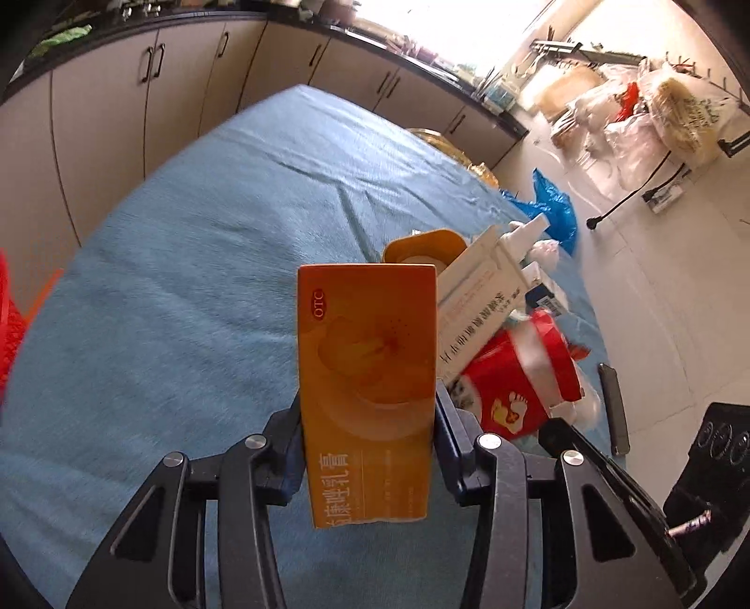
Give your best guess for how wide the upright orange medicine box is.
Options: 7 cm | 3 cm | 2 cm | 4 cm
4 cm

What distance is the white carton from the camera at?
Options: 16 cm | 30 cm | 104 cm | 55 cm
16 cm

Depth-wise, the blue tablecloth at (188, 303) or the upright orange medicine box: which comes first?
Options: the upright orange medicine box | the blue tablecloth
the upright orange medicine box

